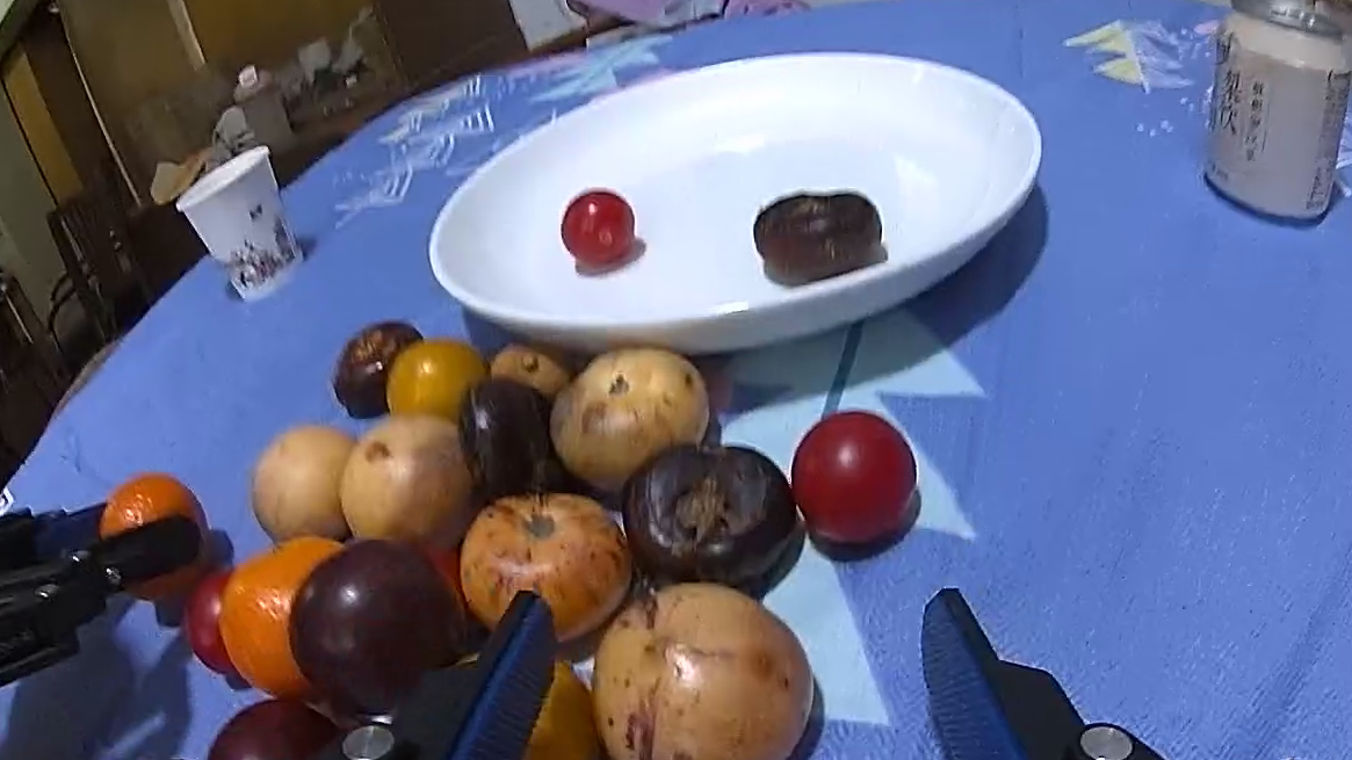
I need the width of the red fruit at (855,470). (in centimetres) 3
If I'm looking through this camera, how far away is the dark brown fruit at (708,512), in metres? 0.16
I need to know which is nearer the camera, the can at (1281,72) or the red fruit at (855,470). red fruit
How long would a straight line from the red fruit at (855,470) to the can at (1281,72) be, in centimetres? 24
